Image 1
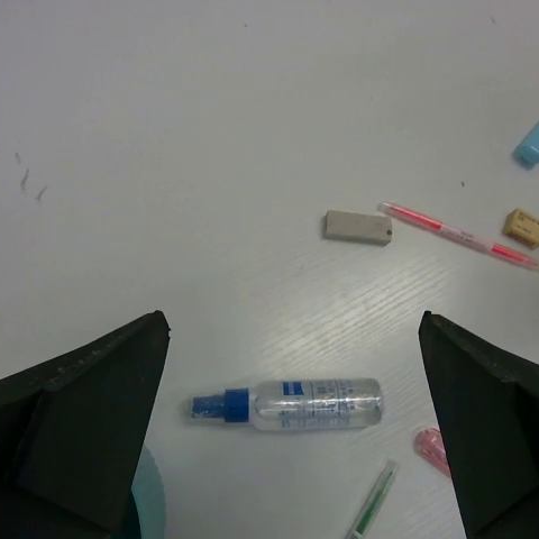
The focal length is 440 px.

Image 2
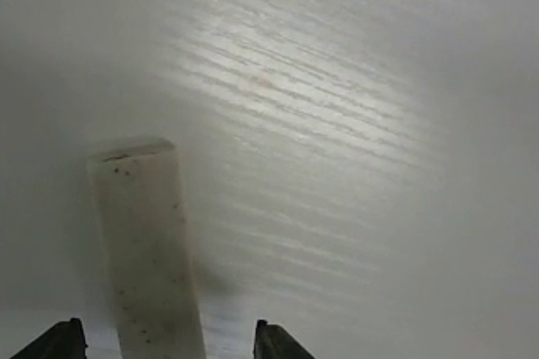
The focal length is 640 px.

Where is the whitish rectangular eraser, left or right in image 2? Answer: Left
